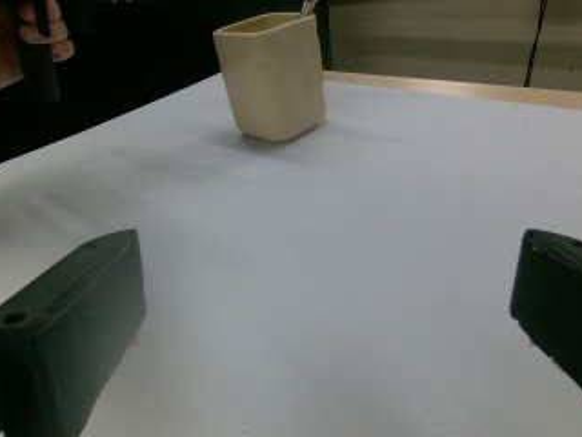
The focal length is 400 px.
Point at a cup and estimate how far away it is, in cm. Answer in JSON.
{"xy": [268, 46], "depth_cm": 34.9}
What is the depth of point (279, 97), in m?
0.377
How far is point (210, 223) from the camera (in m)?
0.313
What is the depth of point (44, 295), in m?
0.064
